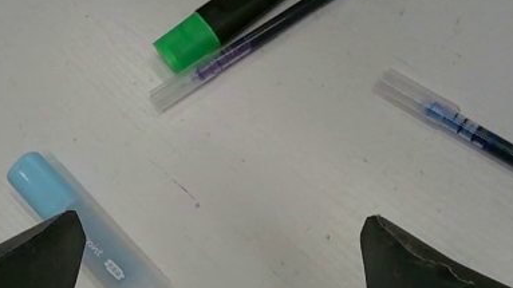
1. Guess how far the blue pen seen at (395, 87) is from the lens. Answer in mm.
285 millimetres
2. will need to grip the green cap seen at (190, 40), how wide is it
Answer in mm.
33 millimetres
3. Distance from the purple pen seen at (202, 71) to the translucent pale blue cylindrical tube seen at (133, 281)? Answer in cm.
12.5 centimetres
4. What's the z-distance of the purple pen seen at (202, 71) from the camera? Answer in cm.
30.5 centimetres
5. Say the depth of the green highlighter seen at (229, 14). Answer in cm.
30.5 centimetres
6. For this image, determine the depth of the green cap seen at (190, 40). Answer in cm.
30.4 centimetres
